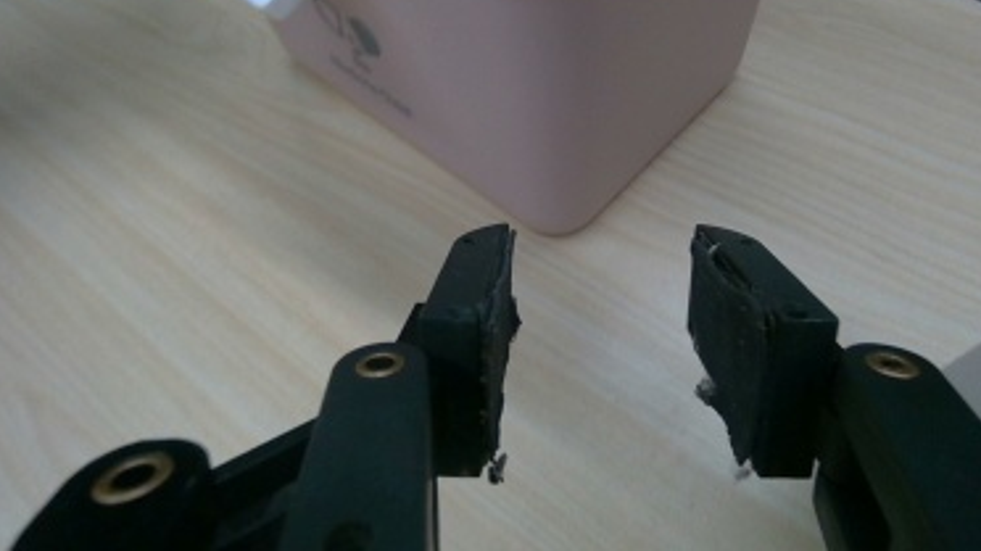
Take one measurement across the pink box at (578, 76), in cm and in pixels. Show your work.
Actual span ≈ 19.5 cm
Edges: (323, 76), (731, 76)
Span in the image = 731 - 323 = 408 px
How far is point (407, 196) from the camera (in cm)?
25.6
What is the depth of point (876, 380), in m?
0.067
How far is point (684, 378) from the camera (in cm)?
20.5
